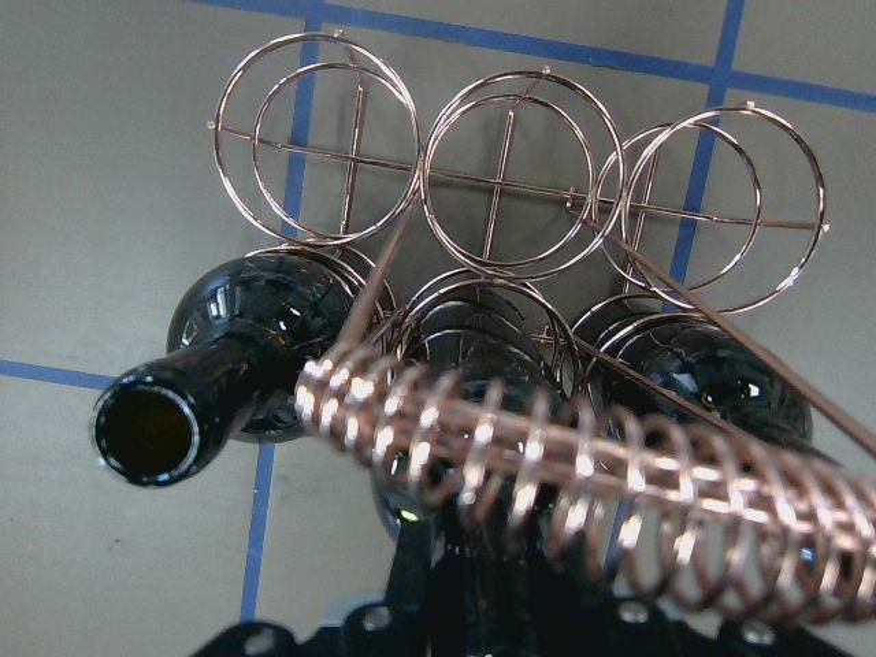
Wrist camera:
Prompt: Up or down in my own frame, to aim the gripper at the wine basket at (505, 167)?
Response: up

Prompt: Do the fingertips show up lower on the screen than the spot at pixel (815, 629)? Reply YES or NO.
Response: NO

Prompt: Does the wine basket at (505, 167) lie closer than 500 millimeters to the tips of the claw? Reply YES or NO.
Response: YES

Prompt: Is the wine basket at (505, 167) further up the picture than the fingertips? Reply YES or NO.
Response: YES

